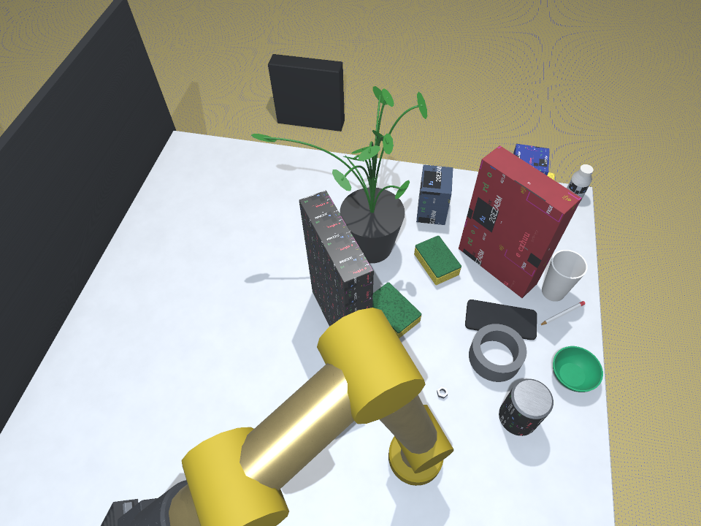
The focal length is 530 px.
**Is it the case that the point at <418, 159> lies farther from the camera than the bottle at <580, 180>? Write 1 for yes and 0 for no.**
1

**Of the sponge at <396, 309> and the point at <459, 111>, which lies nearer to the camera?**
Of the sponge at <396, 309> and the point at <459, 111>, the shallower in depth is the sponge at <396, 309>.

**Checking: how far is the bowl at <577, 369> from my camera right now?**
Relative to the camera, the bowl at <577, 369> sits at a depth of 1077mm.

**Which is nearer in depth, the point at <33, 77> or the point at <415, 250>?**
Comparing the point at <33, 77> and the point at <415, 250>, the smaller distance from the camera belongs to the point at <415, 250>.

**camera to the point at <343, 244> longer than camera to the point at <186, 468>? Write 1 for yes and 0 for no.**
1

**Give the depth of the point at <412, 484> relative to the camera.**
The point at <412, 484> has a depth from the camera of 954mm.

